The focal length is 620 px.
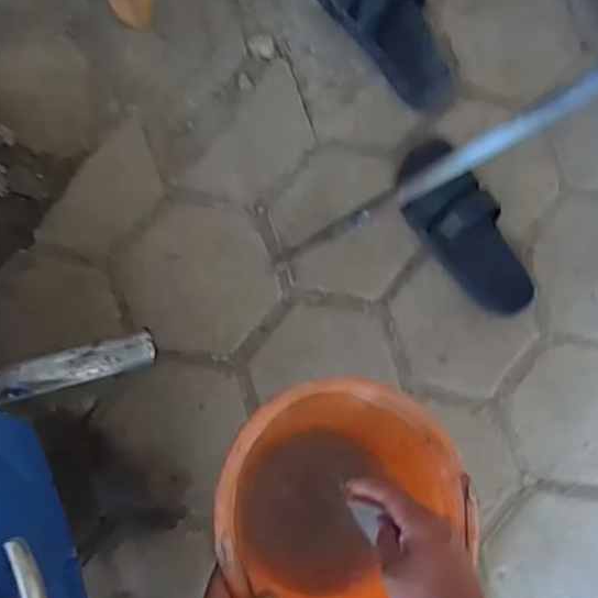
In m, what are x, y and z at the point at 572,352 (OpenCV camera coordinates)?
(0.372, 0.073, 0.849)

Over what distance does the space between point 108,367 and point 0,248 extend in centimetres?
32.3

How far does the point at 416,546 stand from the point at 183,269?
45.2cm

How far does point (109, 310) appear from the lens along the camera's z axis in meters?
0.767

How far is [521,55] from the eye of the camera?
2.892ft

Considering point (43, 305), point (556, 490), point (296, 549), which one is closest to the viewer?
point (296, 549)

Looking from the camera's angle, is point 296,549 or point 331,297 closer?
point 296,549

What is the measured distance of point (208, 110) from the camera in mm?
820

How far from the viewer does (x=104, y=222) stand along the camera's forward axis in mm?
785

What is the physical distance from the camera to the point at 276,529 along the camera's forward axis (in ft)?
2.082

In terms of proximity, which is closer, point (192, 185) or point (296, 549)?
point (296, 549)

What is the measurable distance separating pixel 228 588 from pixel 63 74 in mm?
638

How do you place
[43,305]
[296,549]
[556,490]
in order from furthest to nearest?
[556,490], [43,305], [296,549]

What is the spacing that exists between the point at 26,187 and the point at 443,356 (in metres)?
0.583

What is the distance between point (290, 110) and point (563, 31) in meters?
0.420

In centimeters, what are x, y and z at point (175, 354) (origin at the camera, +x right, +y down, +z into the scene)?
(-15.5, 7.0, 77.7)

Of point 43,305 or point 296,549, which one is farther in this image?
point 43,305

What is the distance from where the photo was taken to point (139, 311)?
762 mm

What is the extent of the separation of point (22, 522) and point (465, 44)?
2.610 ft

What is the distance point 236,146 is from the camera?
819 mm

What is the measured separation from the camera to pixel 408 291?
83.4 cm

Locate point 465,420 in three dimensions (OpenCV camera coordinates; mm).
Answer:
(225, 164, 837)

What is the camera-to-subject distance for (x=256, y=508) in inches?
25.10
